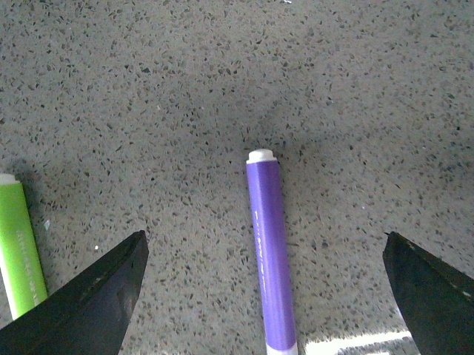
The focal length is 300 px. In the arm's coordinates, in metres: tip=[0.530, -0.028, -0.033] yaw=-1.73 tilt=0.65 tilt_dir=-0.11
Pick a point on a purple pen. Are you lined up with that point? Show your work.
Purple pen: at (262, 166)
Going straight down, the gripper lands at: (257, 236)
Error right in the image ≈ 0.002 m
Error up in the image ≈ 0.034 m
Image right, in the arm's axes = (cos(yaw), sin(yaw)) = (cos(-1.73), sin(-1.73)) = (-0.159, -0.987)
Image up, in the arm's axes = (-sin(yaw), cos(yaw)) = (0.987, -0.159)
Move = error right · image right + error up · image up = 0.002 · (-0.159, -0.987) + 0.034 · (0.987, -0.159) = (0.033, -0.007) m
New position = tip + move = (0.530, -0.028) + (0.033, -0.007) = (0.563, -0.035) m
Distance to move = √(0.033² + (-0.007)²) = 0.034 m
Lined up (within 0.02 m)? 0.034 ≥ 0.02, so no
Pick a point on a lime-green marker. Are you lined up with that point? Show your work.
Lime-green marker: at (22, 274)
Going straight down, the gripper lands at: (257, 236)
Error right in the image ≈ -0.116 m
Error up in the image ≈ -0.022 m
Image right, in the arm's axes = (cos(yaw), sin(yaw)) = (cos(-1.73), sin(-1.73)) = (-0.159, -0.987)
Image up, in the arm's axes = (-sin(yaw), cos(yaw)) = (0.987, -0.159)
Move = error right · image right + error up · image up = -0.116 · (-0.159, -0.987) + (-0.022) · (0.987, -0.159) = (-0.003, 0.118) m
New position = tip + move = (0.530, -0.028) + (-0.003, 0.118) = (0.527, 0.090) m
Distance to move = √((-0.003)² + 0.118²) = 0.118 m
Lined up (within 0.02 m)? 0.118 ≥ 0.02, so no
